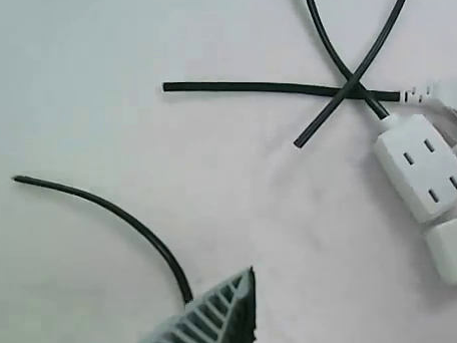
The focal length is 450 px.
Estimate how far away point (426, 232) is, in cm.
21.5
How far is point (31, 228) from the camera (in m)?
0.246
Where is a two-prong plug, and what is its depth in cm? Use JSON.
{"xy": [452, 93], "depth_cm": 23.4}
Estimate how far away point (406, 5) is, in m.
0.256
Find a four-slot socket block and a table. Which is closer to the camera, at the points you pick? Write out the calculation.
Four-slot socket block: at (424, 165), depth ≈ 21.9 cm
Table: at (82, 43), depth ≈ 26.6 cm
Depths: 21.9 < 26.6
Closer to the camera: four-slot socket block
